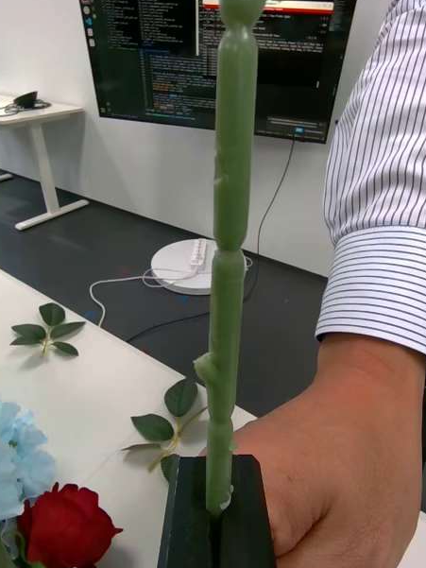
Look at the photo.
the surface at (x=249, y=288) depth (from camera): 1.94 m
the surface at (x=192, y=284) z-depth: 1.90 m
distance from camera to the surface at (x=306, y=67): 1.43 m
